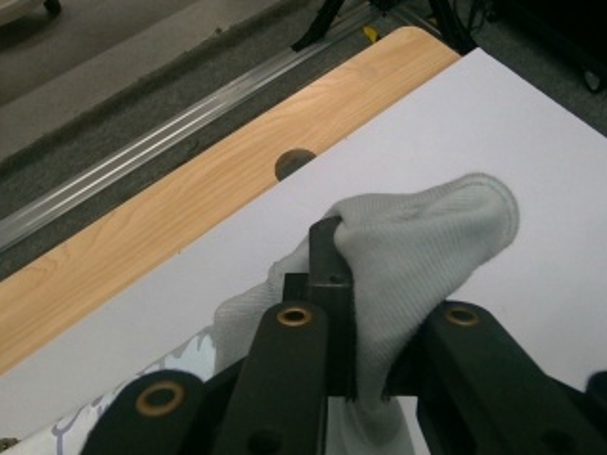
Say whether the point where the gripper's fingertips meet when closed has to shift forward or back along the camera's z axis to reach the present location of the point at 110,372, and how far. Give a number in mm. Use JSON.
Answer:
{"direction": "forward", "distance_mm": 224}

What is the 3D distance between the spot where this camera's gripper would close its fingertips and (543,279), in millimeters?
303

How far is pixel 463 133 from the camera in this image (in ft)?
1.363

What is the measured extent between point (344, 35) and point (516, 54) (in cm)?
56.5

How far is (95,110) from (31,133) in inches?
7.81

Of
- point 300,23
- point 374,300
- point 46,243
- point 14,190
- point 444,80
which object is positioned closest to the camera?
point 374,300

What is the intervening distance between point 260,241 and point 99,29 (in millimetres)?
1441

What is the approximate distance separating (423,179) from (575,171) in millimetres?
145

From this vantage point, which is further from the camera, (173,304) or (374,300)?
(173,304)

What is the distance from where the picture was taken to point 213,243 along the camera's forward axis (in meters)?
0.382

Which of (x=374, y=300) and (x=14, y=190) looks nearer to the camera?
(x=374, y=300)

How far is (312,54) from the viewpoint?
4.471 ft

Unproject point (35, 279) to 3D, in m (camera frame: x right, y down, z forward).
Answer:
(-0.261, 0.051, 0.401)

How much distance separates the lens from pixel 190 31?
4.639 ft

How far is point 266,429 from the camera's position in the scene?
0.162 ft

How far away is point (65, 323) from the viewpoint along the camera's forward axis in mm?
379

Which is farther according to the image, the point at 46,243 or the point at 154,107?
the point at 154,107

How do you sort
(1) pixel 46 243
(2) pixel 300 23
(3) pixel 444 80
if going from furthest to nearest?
(2) pixel 300 23 > (1) pixel 46 243 > (3) pixel 444 80

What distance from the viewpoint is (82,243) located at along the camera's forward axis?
41.5 centimetres

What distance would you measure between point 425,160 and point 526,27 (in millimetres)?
1209

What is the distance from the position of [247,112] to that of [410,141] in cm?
95.7

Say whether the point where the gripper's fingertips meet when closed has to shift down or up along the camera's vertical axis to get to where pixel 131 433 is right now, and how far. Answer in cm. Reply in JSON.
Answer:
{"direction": "down", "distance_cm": 1.8}

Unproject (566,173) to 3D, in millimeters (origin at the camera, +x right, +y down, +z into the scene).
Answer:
(251, -52, 387)

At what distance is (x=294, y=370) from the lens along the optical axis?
60 mm

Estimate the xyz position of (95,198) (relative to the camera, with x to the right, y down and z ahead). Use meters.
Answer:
(-0.598, -0.085, 1.191)

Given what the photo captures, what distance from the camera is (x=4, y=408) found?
1.086ft

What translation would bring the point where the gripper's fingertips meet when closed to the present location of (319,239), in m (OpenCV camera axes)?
(-0.007, -0.005, -0.014)
